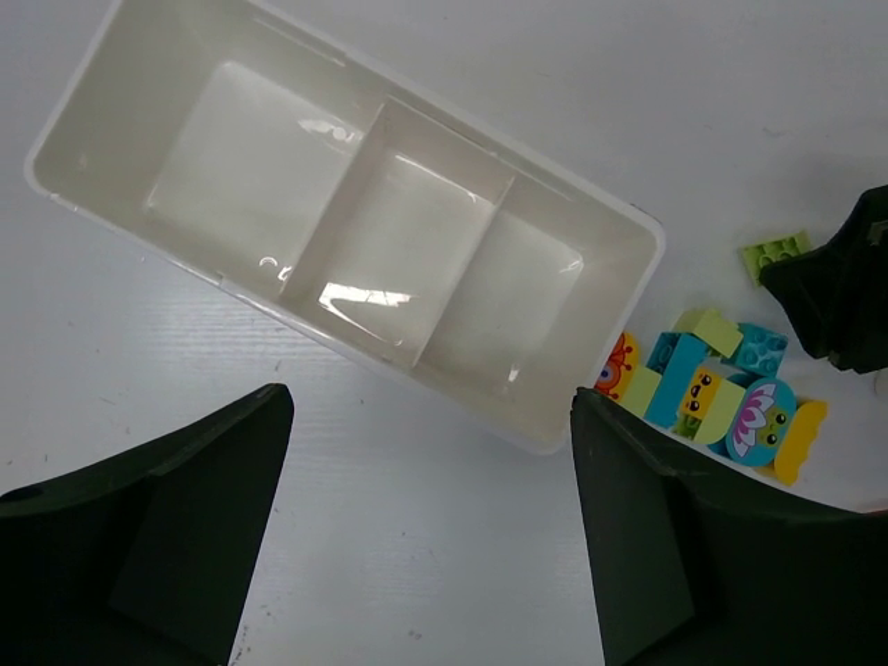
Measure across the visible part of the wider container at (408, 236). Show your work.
True span ≈ 31.7 cm
Edges: (84, 63), (612, 343)
Span in the image = √((612 − 84)² + (343 − 63)²) = 598 px
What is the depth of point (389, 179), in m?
0.375
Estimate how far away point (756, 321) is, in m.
0.395
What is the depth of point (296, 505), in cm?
37.6
